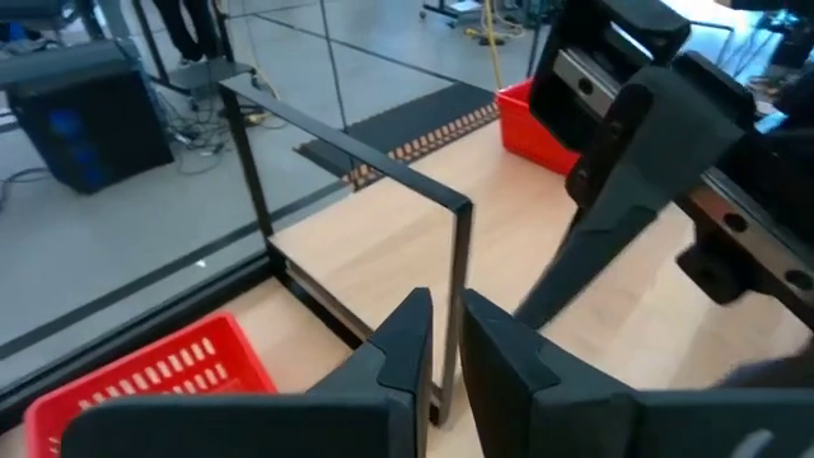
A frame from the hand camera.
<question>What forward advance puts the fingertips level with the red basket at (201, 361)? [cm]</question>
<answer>Ignoring sideways offset, the red basket at (201, 361) is ahead of the fingertips along the gripper's pointing direction by 13.7 cm.</answer>
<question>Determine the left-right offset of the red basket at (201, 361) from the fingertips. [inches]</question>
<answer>Lining my fingers up with the red basket at (201, 361) takes a sideways move of 6.1 in to the left.</answer>
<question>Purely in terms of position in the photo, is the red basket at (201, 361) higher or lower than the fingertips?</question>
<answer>The red basket at (201, 361) is lower in the photo.</answer>
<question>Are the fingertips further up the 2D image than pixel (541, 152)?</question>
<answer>No.</answer>
